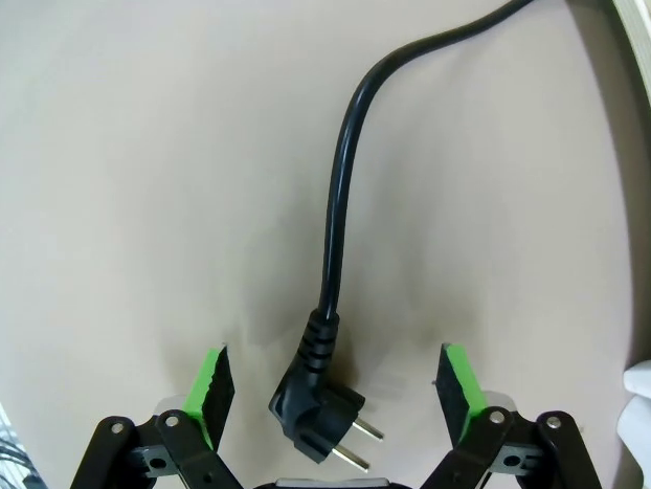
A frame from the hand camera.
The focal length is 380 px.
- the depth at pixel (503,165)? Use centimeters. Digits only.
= 16.0
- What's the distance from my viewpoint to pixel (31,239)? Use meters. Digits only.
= 0.157
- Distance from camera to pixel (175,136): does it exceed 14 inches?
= No.
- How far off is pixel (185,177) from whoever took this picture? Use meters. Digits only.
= 0.157
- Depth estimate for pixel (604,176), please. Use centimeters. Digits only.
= 16.1
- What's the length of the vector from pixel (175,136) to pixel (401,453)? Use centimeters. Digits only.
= 19.2
